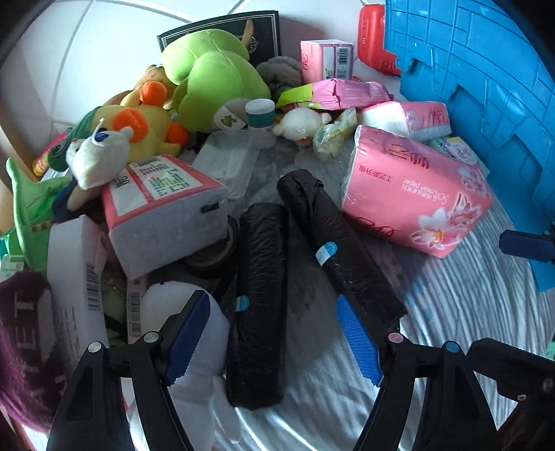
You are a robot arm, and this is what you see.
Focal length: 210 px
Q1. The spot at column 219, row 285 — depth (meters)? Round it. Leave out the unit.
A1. 0.17

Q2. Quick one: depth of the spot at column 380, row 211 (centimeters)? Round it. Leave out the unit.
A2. 14

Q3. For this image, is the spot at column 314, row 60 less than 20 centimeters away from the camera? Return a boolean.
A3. False

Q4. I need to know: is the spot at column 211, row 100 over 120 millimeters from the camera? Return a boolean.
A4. True

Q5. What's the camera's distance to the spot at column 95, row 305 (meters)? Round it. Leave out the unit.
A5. 0.10

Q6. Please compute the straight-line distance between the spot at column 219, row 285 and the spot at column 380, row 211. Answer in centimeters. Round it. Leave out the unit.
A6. 14

